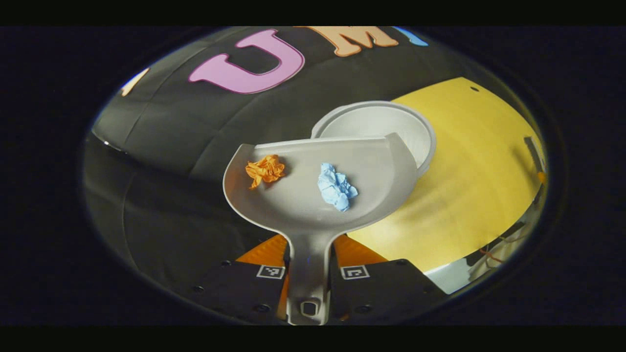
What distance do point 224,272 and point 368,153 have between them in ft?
0.642

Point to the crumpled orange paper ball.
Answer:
[265, 168]

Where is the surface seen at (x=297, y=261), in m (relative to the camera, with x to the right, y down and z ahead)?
(-0.011, 0.070, 0.100)

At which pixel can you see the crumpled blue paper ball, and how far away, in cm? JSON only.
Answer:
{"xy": [336, 187], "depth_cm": 16.6}

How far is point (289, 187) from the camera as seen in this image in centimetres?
17.8

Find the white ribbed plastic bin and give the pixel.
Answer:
(386,122)

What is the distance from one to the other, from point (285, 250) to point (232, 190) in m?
0.090

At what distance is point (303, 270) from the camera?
0.314 ft

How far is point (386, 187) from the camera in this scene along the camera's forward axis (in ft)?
0.522

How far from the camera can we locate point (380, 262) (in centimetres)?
7.6

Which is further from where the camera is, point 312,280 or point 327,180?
point 327,180

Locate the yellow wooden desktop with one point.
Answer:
[469,161]

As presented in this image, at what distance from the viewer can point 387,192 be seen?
15.4 cm

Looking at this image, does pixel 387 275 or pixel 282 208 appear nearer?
pixel 387 275

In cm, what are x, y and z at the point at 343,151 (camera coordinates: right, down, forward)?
(3.9, -4.0, 19.3)

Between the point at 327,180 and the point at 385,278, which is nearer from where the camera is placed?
the point at 385,278

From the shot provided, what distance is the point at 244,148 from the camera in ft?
0.631

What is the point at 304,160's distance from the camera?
0.638ft

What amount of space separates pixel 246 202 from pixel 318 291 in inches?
4.59

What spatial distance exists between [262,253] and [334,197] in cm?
9.6

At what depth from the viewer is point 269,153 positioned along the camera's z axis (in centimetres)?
20.3
